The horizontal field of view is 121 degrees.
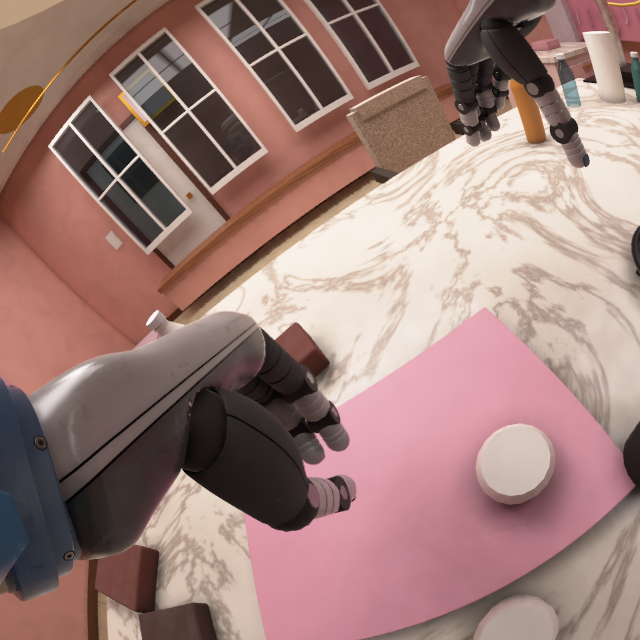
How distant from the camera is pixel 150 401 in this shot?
0.077 meters

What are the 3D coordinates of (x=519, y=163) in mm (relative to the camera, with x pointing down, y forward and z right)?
(-379, 553, 483)

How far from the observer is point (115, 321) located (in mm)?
3507

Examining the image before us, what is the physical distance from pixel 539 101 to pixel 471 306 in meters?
0.299

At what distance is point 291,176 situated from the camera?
2805 millimetres

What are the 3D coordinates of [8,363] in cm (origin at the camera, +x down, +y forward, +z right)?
(41.8, 177.8, -299.1)

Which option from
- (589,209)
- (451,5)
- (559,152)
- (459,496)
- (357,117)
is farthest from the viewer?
(451,5)

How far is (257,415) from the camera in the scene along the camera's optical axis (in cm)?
10.6

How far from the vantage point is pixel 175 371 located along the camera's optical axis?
0.092 m

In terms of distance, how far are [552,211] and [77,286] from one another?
4499 millimetres

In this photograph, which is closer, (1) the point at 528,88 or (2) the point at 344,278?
(1) the point at 528,88

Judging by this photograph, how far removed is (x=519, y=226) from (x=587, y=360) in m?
0.289

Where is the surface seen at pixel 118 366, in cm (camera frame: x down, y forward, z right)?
(1.4, 7.5, -6.0)

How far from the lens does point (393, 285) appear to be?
21.20 inches

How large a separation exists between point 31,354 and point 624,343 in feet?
12.600

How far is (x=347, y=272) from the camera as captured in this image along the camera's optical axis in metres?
0.650

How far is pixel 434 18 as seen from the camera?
2.187 meters

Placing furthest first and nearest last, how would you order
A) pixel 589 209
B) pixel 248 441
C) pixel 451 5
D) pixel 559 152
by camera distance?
pixel 451 5, pixel 559 152, pixel 589 209, pixel 248 441

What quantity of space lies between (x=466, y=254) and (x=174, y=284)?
10.526 feet

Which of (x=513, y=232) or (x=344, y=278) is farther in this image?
(x=344, y=278)

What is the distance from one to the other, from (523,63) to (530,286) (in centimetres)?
30.5

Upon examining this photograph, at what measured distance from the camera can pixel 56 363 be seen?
2374 mm

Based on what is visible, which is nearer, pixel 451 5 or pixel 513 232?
pixel 513 232
